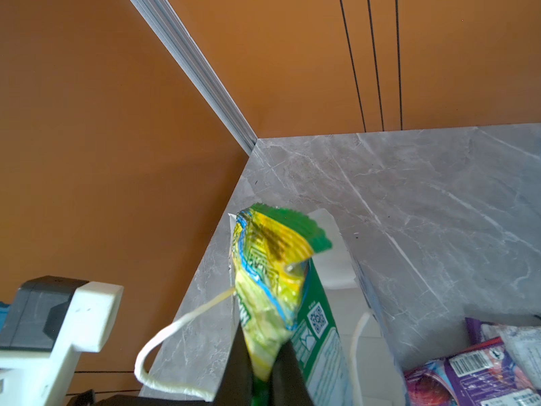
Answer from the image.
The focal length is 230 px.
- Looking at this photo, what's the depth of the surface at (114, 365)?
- 473 millimetres
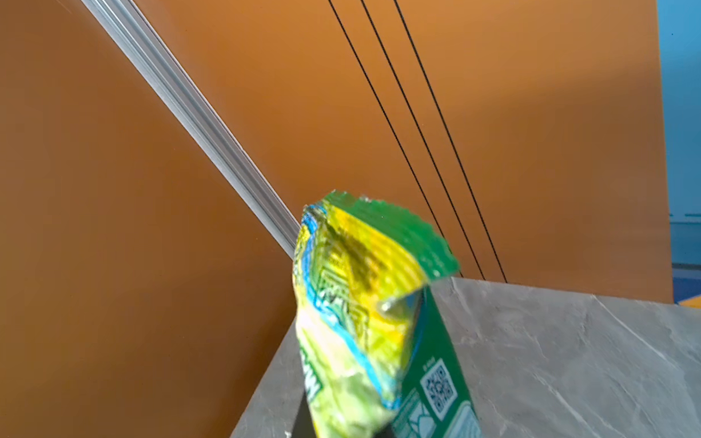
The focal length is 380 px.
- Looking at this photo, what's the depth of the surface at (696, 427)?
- 431 millimetres
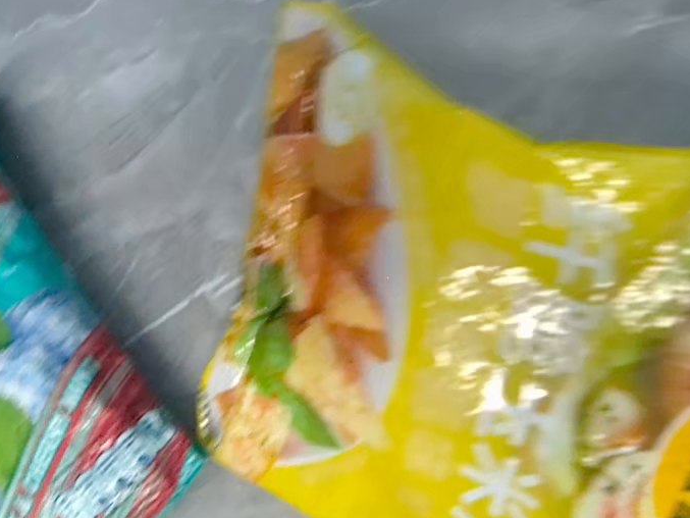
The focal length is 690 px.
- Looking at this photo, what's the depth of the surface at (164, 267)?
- 227 millimetres
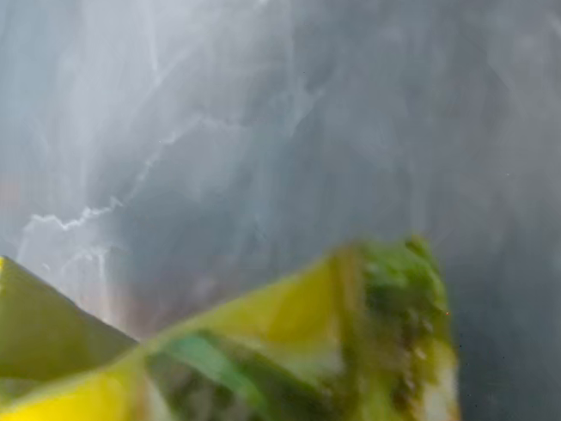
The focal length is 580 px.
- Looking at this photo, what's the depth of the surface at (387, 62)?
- 115 millimetres
